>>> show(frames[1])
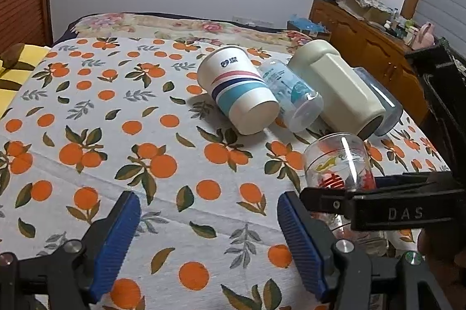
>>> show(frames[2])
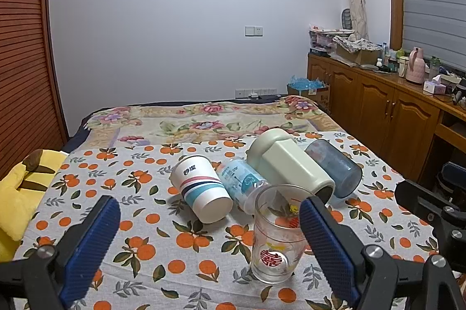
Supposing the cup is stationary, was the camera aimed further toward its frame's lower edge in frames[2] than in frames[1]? No
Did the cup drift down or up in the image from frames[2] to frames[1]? Up
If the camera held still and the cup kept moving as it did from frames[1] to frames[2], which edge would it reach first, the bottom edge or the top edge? The bottom edge
